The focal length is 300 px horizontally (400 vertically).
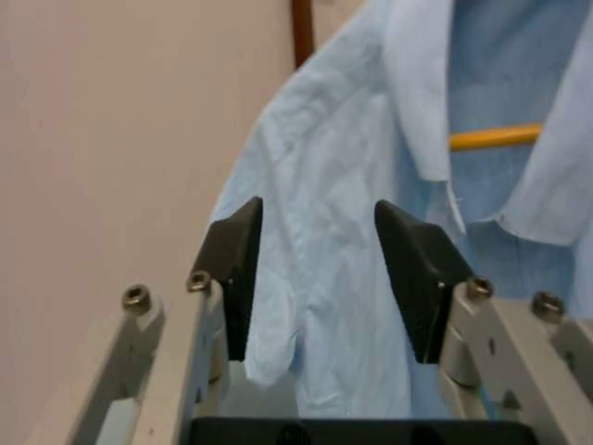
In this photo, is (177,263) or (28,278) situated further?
(177,263)

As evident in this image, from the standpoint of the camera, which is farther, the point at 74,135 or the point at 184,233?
the point at 184,233

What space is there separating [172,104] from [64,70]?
143 mm

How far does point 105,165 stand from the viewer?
0.43 metres

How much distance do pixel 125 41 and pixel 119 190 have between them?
161 mm

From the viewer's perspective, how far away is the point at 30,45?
360 millimetres

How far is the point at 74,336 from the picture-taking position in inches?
18.16

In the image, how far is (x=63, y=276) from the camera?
0.43 m

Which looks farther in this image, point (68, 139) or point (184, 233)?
point (184, 233)

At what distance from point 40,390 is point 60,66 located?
1.157 feet

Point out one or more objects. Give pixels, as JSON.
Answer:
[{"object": "hanger bar", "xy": [496, 138]}, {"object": "shirt sleeve", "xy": [315, 270]}]

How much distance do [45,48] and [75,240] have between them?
18.8 cm

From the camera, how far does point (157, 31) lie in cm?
45.3

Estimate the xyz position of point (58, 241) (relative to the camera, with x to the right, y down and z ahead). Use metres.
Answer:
(-0.322, 0.017, 0.411)

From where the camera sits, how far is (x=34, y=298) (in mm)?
411

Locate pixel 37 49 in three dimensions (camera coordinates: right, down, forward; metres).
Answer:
(-0.312, -0.161, 0.365)

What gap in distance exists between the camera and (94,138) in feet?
1.37

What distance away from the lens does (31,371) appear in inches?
17.03
